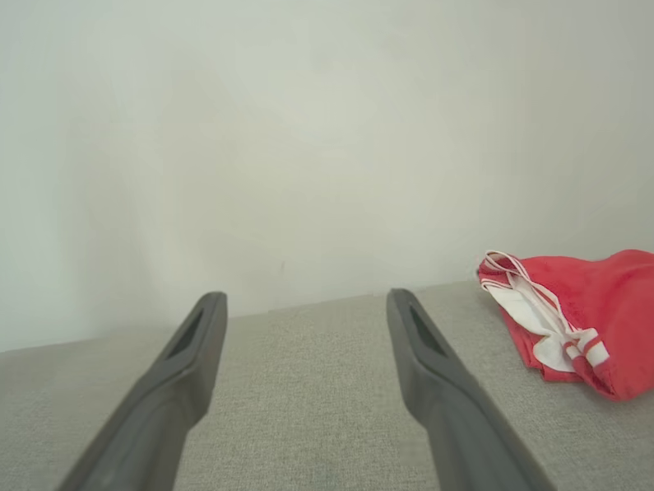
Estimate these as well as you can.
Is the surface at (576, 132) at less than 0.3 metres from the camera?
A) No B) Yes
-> A
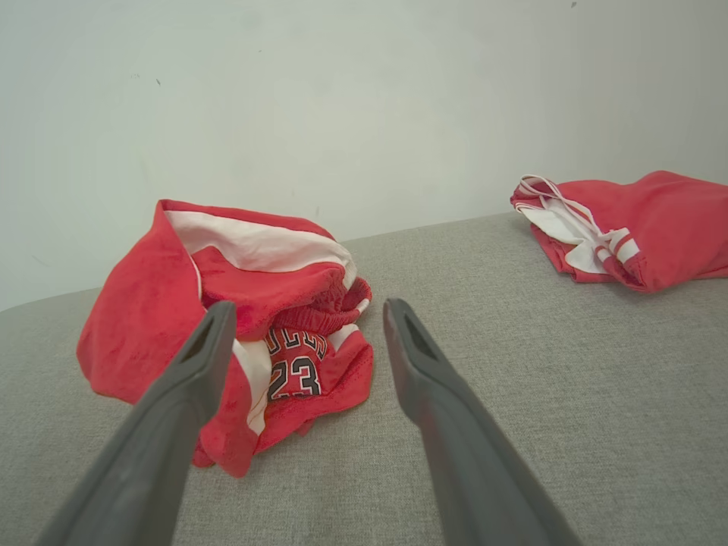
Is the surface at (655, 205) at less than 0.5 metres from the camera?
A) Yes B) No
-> A
